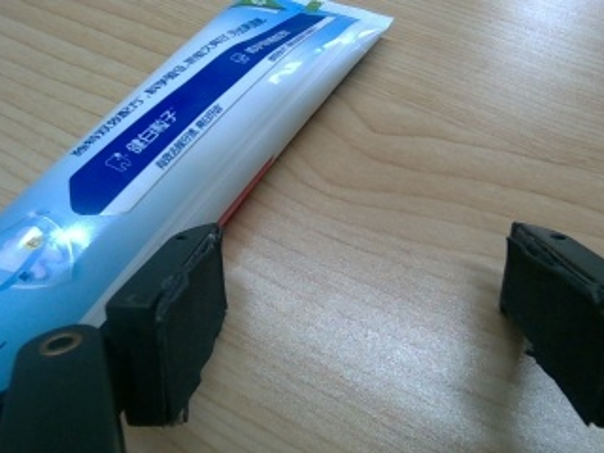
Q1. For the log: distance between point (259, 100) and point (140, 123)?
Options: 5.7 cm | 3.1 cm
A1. 3.1 cm

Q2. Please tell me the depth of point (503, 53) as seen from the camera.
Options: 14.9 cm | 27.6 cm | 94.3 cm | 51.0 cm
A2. 14.9 cm

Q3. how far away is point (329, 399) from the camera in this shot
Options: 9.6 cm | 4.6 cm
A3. 9.6 cm

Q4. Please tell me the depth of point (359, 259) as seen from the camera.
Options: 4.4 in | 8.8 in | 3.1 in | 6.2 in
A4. 4.4 in

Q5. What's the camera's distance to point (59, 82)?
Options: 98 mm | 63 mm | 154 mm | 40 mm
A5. 154 mm

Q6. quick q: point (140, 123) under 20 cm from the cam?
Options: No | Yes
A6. Yes

